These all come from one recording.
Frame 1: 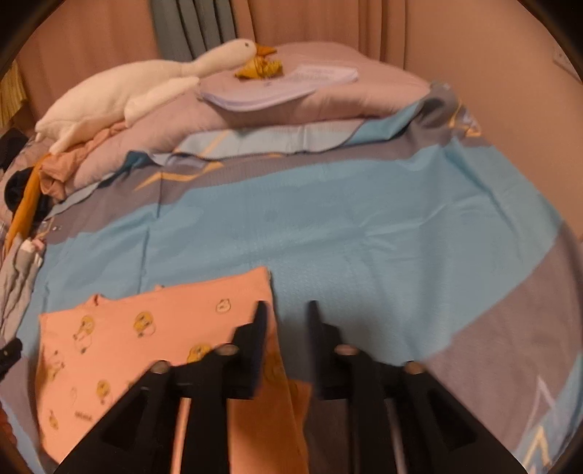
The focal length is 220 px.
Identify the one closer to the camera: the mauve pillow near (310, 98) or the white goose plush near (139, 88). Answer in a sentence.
Checking the mauve pillow near (310, 98) against the white goose plush near (139, 88), the one with less depth is the mauve pillow.
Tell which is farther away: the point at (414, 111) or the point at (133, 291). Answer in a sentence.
Comparing the point at (133, 291) and the point at (414, 111), the more distant object is the point at (414, 111).
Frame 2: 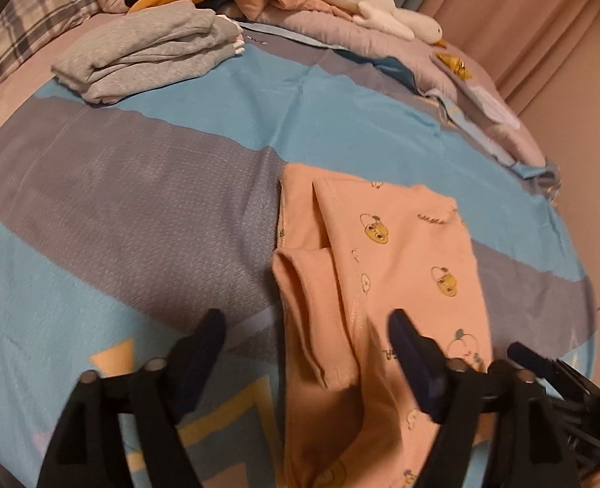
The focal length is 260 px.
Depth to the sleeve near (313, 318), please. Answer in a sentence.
The camera sees the sleeve near (313, 318) at a depth of 124 millimeters.
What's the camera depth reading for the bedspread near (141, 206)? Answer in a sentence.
The distance between the lens and the bedspread near (141, 206) is 158 millimeters.
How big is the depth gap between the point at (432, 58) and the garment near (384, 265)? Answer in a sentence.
The point at (432, 58) sits deeper in the scene than the garment near (384, 265), by 318 millimeters.
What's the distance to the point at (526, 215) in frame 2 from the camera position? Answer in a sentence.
The camera is separated from the point at (526, 215) in frame 2 by 377 millimeters.
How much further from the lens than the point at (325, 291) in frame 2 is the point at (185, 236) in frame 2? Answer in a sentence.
How much farther the point at (185, 236) in frame 2 is than the point at (325, 291) in frame 2 from the camera: 23 millimeters.
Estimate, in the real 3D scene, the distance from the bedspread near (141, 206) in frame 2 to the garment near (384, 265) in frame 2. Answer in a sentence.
The distance from the bedspread near (141, 206) in frame 2 to the garment near (384, 265) in frame 2 is 174 millimeters.
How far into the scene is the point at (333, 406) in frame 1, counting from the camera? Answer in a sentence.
Looking through the camera, the point at (333, 406) in frame 1 is about 131 millimeters away.
